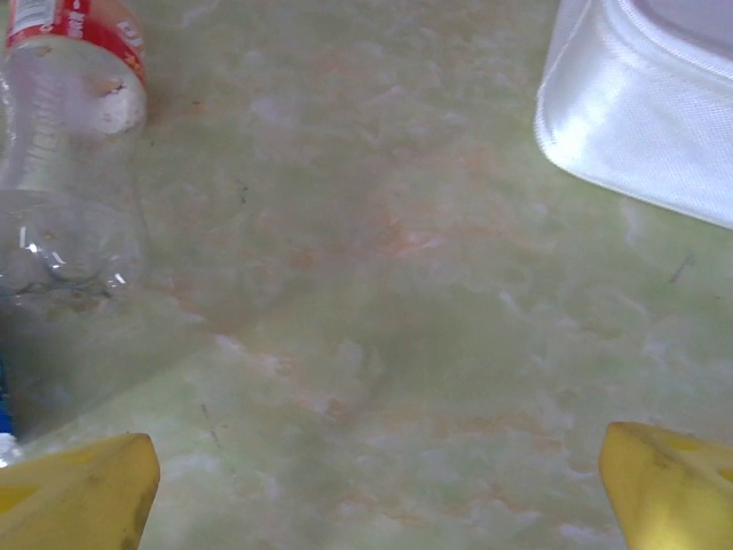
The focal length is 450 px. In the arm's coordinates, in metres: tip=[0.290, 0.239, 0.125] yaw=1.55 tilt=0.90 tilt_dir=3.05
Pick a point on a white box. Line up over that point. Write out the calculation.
White box: at (635, 96)
Going straight down, the gripper lands at: (357, 475)
Offset right in the image ≈ 0.134 m
Offset up in the image ≈ 0.163 m
Image right, in the arm's axes = (cos(yaw), sin(yaw)) = (cos(1.55), sin(1.55)) = (0.021, 1.000)
Image up, in the arm's axes = (-sin(yaw), cos(yaw)) = (-1.000, 0.021)
Move = offset right × image right + offset up × image up = 0.134 × (0.021, 1.000) + 0.163 × (-1.000, 0.021) = (-0.160, 0.137) m
Goal = tip + move = (0.290, 0.239) + (-0.160, 0.137) = (0.130, 0.376) m
Length of the move = √((-0.160)² + 0.137²) = 0.211 m
Lined up to begin with (within 0.02 m)? 0.211 ≥ 0.02, so no
